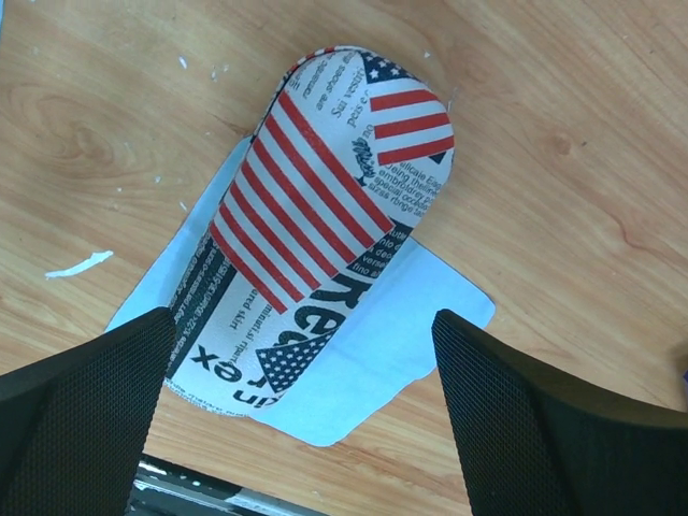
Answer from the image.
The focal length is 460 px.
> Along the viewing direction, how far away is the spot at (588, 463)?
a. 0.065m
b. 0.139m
a. 0.065m
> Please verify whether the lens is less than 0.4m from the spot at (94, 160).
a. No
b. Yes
b. Yes
